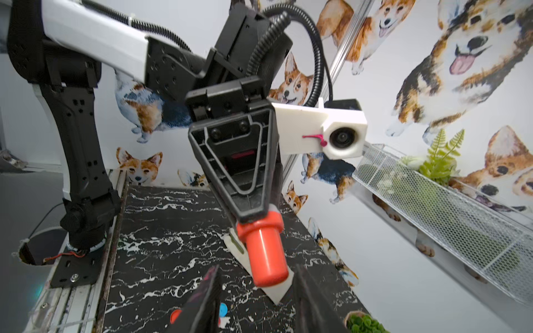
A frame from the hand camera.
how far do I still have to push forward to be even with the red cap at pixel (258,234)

1.1 centimeters

